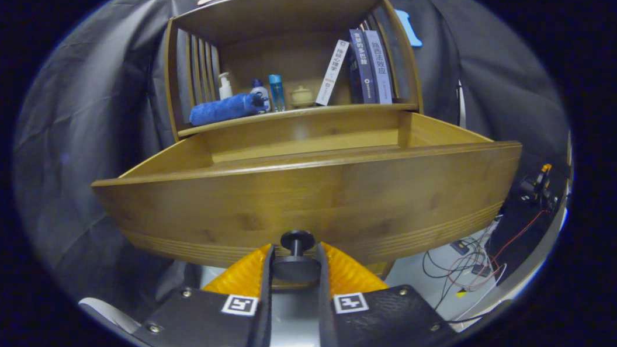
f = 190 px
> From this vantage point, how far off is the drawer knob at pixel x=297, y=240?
141 mm
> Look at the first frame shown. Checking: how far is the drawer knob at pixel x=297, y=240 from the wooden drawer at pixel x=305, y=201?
37 mm
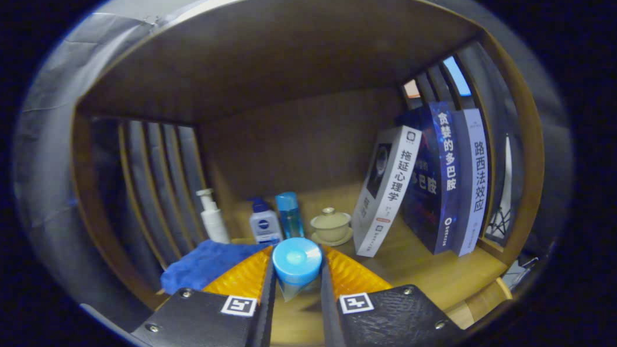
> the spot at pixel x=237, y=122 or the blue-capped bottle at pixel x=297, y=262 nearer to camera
the blue-capped bottle at pixel x=297, y=262
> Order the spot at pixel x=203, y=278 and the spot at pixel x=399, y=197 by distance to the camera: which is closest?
the spot at pixel x=203, y=278
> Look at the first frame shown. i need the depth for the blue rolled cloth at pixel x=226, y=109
379 mm
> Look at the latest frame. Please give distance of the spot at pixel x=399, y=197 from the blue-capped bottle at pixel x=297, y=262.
219 mm
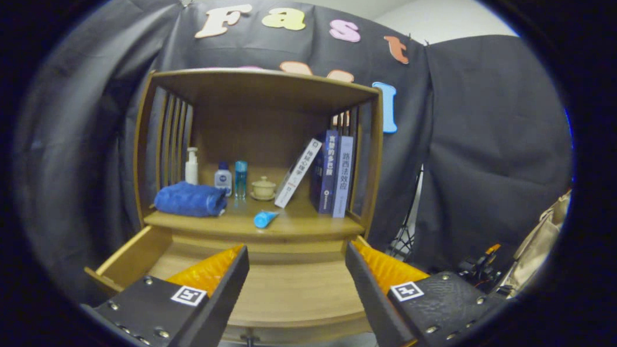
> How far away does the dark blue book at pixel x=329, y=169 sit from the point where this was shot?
533 mm
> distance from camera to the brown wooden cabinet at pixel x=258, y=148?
690 mm
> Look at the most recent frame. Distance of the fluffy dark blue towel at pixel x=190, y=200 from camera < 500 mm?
yes
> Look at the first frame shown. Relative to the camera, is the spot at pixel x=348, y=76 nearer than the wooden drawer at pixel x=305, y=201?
no
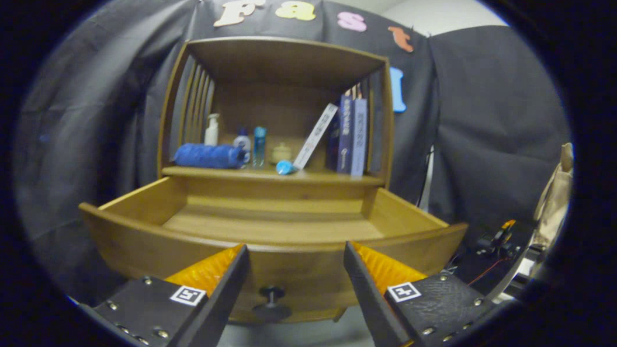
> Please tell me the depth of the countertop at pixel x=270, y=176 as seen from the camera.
396 mm
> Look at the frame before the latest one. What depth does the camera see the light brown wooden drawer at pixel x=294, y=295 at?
322 mm
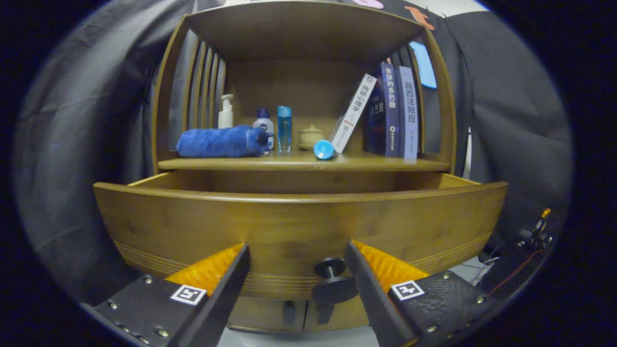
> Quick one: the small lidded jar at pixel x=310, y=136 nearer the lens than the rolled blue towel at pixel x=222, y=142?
no
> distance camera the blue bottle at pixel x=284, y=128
520 mm
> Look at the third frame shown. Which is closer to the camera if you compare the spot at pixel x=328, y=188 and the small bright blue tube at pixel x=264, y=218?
the small bright blue tube at pixel x=264, y=218
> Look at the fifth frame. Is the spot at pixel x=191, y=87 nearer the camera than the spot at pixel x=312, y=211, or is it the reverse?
the spot at pixel x=312, y=211
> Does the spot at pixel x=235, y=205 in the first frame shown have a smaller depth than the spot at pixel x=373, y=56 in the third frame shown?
yes
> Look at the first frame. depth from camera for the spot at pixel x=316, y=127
432 mm
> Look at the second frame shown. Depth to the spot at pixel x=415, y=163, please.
297 mm
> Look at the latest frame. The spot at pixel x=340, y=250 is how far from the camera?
150 mm
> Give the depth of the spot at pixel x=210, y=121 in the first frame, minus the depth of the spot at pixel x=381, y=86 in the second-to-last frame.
-65 mm
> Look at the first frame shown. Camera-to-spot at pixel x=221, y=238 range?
150 mm
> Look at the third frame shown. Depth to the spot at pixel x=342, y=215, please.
522 mm
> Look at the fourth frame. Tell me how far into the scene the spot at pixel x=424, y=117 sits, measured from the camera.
932 mm
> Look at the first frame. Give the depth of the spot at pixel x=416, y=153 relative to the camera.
132 mm
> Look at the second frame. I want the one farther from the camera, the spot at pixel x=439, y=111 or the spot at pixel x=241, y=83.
the spot at pixel x=241, y=83
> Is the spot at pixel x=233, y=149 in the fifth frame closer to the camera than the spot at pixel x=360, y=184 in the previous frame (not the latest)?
yes
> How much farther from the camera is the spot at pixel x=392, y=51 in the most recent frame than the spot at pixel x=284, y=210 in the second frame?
72 mm
